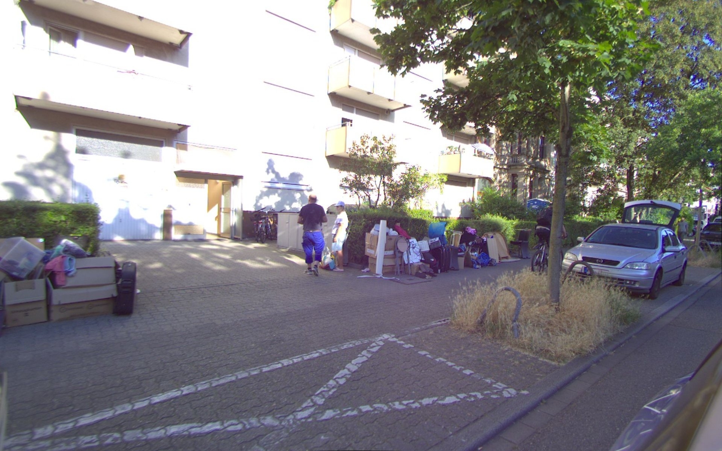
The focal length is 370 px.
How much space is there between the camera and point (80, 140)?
11.1 metres

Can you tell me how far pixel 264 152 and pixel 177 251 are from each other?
6178mm

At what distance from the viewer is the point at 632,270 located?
282 inches

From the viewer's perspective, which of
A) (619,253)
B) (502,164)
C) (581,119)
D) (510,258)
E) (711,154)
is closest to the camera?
(581,119)

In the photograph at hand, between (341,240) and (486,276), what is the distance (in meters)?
3.47

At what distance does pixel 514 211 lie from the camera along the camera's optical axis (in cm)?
2181

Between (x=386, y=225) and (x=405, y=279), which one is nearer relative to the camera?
(x=405, y=279)

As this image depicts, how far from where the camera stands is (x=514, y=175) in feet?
89.3

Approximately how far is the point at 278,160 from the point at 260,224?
3.44 m

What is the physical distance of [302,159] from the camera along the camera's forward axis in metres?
16.2

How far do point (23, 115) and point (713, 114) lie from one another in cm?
2309

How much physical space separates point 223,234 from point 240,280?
8.67 m

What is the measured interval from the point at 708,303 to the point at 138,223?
14.7m

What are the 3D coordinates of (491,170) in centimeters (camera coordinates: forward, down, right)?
(2315, -302, 839)

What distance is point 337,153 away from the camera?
1697cm

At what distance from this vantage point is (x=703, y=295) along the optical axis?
25.3ft

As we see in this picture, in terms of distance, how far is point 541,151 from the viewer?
30.9m

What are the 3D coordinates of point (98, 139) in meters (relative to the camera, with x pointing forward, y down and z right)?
(11.37, -2.38, -7.85)

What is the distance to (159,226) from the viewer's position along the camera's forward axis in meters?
12.6

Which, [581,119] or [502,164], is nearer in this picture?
[581,119]

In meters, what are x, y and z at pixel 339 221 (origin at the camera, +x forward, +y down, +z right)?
(8.49, 0.01, -0.38)

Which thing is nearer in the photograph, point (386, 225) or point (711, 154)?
point (386, 225)

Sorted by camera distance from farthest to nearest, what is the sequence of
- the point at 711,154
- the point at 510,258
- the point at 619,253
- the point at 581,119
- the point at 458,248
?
the point at 711,154 > the point at 510,258 > the point at 458,248 > the point at 619,253 > the point at 581,119
